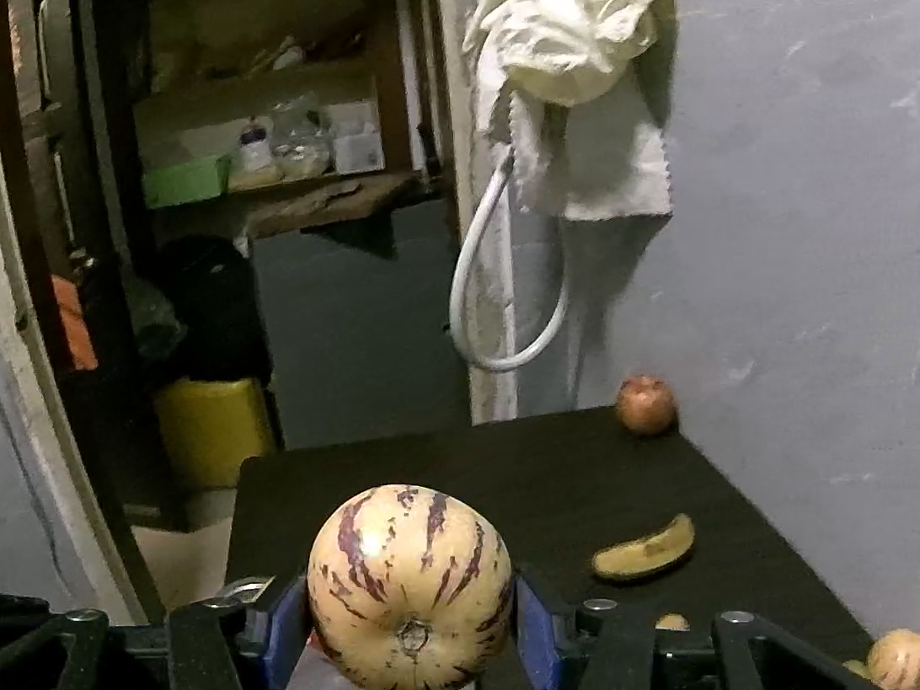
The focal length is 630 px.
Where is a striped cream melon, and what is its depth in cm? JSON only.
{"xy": [408, 588], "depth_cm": 12.3}
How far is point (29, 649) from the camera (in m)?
0.074
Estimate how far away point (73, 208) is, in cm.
138.6
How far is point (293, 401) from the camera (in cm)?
137.1
